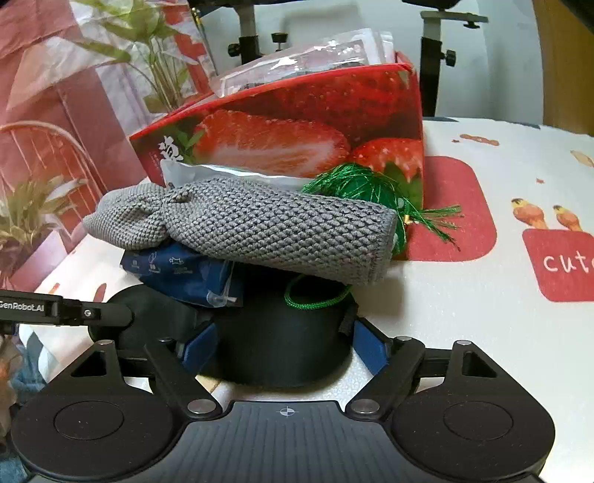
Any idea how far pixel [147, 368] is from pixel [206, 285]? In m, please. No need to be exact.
0.09 m.
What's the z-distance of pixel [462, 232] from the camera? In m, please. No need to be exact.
0.19 m.
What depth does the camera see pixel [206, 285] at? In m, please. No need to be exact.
0.17 m.
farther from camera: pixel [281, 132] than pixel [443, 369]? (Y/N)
Y.
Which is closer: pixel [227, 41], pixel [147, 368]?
Pixel [147, 368].
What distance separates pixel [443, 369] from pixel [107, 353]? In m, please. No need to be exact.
0.11 m.
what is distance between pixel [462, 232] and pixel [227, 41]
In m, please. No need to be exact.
1.30 m.
